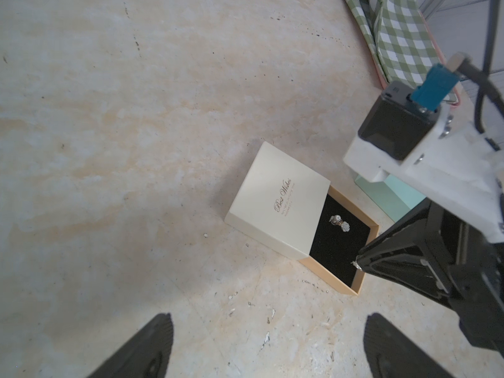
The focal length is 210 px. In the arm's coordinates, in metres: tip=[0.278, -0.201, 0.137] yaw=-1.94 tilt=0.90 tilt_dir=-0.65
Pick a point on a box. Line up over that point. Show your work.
Box: at (285, 201)
Where the gripper would land: (219, 304)
Offset right in the image: about 0.055 m
Offset up in the image: about 0.092 m
Image right, in the arm's axes = (cos(yaw), sin(yaw)) = (cos(-1.94), sin(-1.94)) = (-0.361, -0.933)
Image up, in the arm's axes = (-sin(yaw), cos(yaw)) = (0.933, -0.361)
Move = offset right * image right + offset up * image up = 0.055 * (-0.361, -0.933) + 0.092 * (0.933, -0.361) = (0.066, -0.085) m
Goal = tip + move = (0.278, -0.201) + (0.066, -0.085) = (0.344, -0.286) m
Distance to move = sqrt(0.066^2 + (-0.085)^2) = 0.108 m
Lined up before the move (within 0.02 m)? 0.108 >= 0.02, so no
